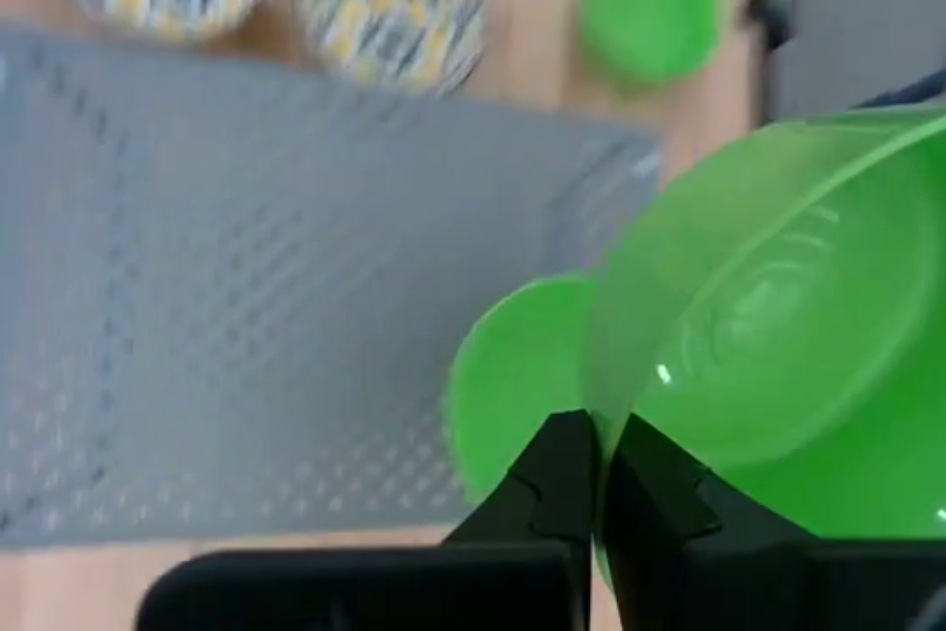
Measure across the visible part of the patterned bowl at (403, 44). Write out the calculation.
Actual size ≈ 11.7 cm
Edges: (310, 47), (482, 47)
Size in the image = 482 − 310 = 172 px
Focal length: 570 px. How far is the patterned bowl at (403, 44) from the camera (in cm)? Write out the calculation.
Depth = focal length × actual size ÷ size in the image = 570 × 11.7 ÷ 172 = 38.8 cm
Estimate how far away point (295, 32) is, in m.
0.398
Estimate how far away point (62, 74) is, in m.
0.244
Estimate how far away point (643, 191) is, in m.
0.338
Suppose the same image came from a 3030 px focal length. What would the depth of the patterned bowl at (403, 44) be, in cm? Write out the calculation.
Depth = focal length × actual size ÷ size in the image = 3030 × 11.7 ÷ 172 = 206.1 cm
